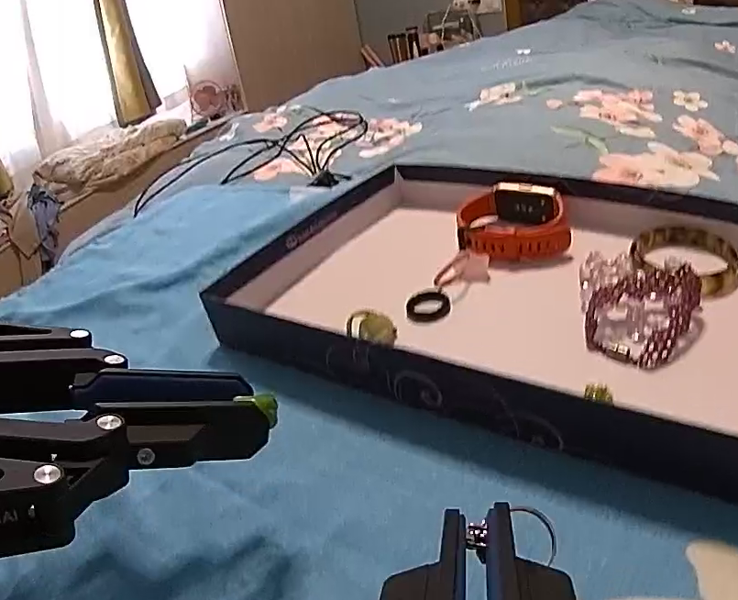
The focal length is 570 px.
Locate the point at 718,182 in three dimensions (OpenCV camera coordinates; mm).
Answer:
(351, -136, 495)

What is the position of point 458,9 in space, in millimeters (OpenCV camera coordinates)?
(366, -1414, 2444)

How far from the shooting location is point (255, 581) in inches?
6.90

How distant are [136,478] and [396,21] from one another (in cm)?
294.6

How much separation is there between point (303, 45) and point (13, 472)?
2.899 m

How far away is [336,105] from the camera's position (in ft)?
4.043

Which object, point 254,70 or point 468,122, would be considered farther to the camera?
point 254,70

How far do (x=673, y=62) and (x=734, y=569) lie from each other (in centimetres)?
125.2

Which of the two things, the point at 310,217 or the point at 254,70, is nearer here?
the point at 310,217

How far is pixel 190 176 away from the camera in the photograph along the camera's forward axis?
3.356 feet

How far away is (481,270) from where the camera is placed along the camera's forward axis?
0.303 metres

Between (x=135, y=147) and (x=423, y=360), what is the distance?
230.1 cm

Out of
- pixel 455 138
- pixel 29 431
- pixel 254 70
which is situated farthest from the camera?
pixel 254 70

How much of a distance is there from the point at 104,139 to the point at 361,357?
95.42 inches

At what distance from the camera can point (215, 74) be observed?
2.534 metres

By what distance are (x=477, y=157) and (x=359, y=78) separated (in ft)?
3.001

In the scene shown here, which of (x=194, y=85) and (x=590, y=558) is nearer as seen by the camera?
(x=590, y=558)

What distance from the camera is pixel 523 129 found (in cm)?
63.9

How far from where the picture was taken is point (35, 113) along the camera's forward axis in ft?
6.909

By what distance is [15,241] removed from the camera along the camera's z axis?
182.2cm

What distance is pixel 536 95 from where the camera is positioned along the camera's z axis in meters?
0.772

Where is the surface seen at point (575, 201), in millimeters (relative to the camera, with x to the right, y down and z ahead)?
(125, -64, 330)

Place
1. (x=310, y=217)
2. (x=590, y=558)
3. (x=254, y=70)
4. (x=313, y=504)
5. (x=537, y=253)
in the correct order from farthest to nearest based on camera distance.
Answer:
(x=254, y=70)
(x=310, y=217)
(x=537, y=253)
(x=313, y=504)
(x=590, y=558)
